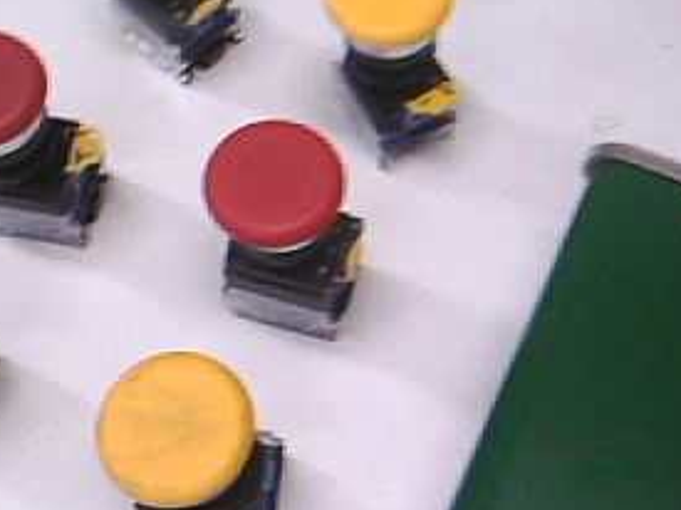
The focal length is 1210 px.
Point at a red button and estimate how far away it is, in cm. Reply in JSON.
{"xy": [273, 179], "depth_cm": 31.9}
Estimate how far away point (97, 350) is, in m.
0.38
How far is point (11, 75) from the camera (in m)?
0.33
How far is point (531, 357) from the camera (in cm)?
30.6
